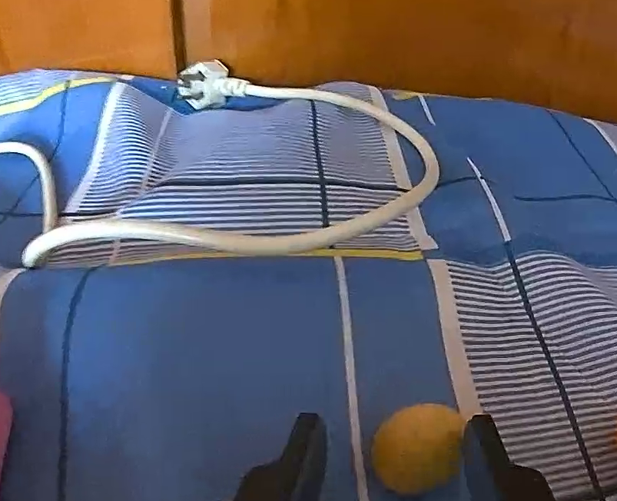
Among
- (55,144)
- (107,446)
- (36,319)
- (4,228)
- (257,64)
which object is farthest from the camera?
(257,64)

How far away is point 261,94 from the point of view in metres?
0.282

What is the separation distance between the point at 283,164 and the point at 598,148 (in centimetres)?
21.0

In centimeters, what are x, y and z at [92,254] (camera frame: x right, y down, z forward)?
(-8.7, 0.0, 17.7)

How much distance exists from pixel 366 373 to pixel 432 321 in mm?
34

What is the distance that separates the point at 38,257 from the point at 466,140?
0.748 feet

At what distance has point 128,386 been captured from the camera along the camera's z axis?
14.1 centimetres

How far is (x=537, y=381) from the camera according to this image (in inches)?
5.86

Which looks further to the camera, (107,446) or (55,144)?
(55,144)

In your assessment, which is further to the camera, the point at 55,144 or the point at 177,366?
the point at 55,144

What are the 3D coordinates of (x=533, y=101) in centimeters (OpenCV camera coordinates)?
(17.0, -12.2, 32.8)

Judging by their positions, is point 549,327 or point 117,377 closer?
point 117,377

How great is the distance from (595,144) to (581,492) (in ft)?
0.799

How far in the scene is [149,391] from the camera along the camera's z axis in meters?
0.140

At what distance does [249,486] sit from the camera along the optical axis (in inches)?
3.37

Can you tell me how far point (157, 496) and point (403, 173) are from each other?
7.10 inches

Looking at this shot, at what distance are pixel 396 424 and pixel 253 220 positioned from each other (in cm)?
10.7

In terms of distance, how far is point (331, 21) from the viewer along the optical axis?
28.9 cm

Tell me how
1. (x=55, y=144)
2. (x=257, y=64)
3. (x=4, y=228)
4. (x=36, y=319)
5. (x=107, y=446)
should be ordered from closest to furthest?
(x=107, y=446) < (x=36, y=319) < (x=4, y=228) < (x=55, y=144) < (x=257, y=64)

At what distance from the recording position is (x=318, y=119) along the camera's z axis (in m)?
0.254

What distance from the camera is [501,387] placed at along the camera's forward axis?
148mm

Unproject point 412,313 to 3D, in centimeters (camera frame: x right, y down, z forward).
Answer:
(3.8, 2.3, 16.8)

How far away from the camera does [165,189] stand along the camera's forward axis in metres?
0.212
